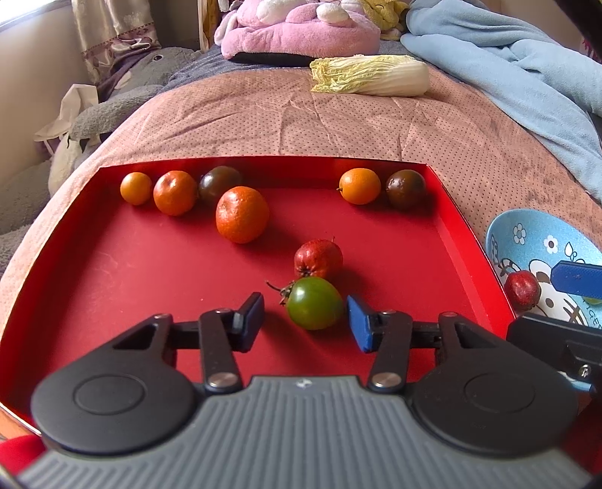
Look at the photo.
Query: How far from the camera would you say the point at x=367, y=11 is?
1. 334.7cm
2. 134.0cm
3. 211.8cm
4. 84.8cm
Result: 4
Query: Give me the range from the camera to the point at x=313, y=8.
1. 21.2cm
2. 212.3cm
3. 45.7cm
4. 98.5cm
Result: 3
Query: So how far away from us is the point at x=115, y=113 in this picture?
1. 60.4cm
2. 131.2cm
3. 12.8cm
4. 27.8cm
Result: 1
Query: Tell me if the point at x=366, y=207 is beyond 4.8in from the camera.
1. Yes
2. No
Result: 1
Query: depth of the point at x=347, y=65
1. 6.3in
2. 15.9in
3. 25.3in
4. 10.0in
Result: 2
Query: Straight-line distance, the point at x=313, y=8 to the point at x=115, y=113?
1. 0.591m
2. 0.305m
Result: 1
